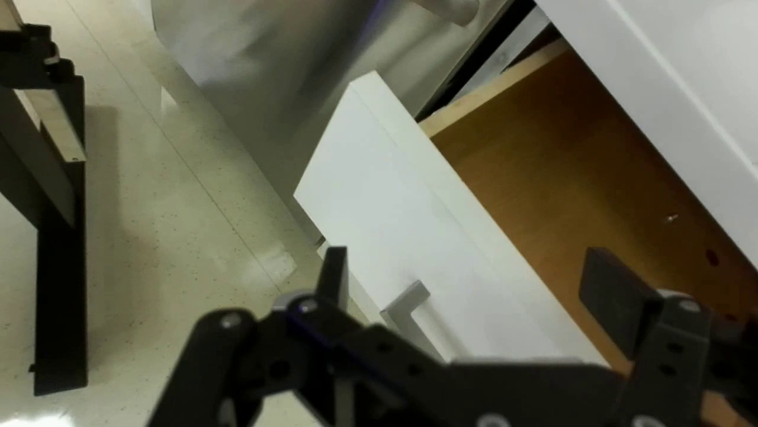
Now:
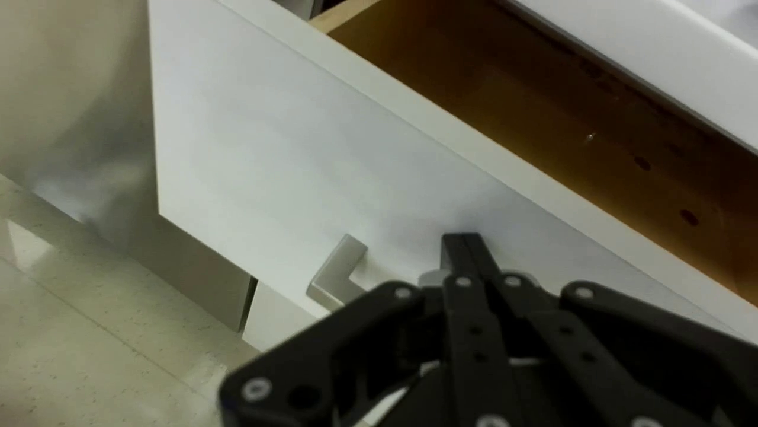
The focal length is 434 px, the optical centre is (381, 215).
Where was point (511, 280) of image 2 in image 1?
on the gripper
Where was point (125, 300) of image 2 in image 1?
[235, 187]
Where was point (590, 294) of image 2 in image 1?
on the gripper
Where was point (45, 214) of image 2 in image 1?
[192, 95]
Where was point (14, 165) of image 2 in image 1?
[182, 49]
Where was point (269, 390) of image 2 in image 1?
on the gripper
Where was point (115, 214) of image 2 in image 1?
[249, 118]
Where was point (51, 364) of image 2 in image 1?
[173, 219]
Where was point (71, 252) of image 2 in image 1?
[205, 134]
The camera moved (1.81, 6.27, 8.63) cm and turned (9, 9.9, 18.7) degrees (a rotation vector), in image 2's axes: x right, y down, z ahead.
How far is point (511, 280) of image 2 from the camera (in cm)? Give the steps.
Same point in image 1: it moves with the camera, so can't triangulate
Depth by eye ≈ 12.6 cm
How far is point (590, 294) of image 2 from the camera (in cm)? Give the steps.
Same point in image 1: it moves with the camera, so can't triangulate
Depth by eye ≈ 11.8 cm
